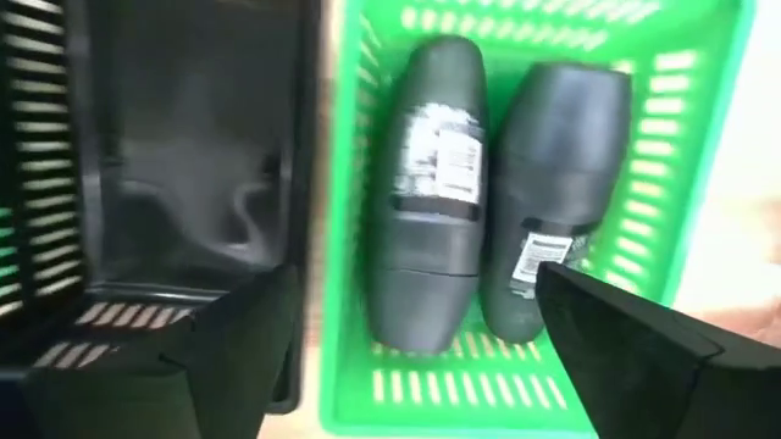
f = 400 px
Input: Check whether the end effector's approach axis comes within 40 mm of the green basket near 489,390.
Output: nope
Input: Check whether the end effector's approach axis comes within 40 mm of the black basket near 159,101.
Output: nope
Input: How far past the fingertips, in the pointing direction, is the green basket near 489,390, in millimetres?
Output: 24 mm
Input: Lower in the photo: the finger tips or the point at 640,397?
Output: the point at 640,397
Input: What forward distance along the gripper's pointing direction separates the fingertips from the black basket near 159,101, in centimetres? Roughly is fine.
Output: 7 cm
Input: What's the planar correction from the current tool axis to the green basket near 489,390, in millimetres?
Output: right by 29 mm, down by 61 mm
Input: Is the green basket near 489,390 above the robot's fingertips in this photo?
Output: nope
